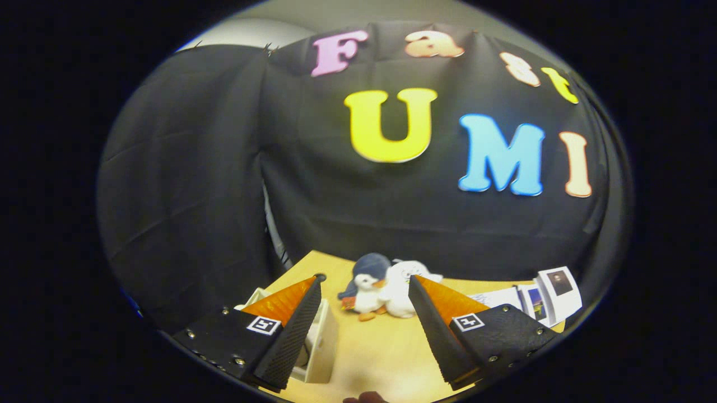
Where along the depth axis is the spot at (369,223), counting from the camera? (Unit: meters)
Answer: roughly 0.714 m
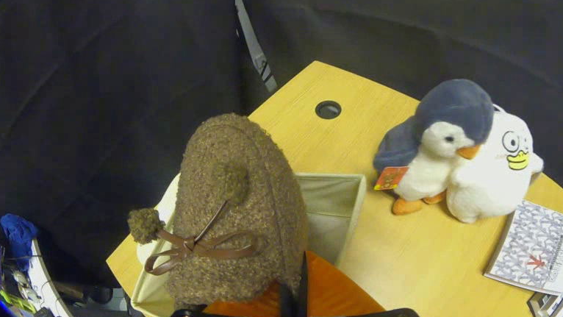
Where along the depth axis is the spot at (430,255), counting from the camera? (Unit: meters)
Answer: roughly 0.301 m
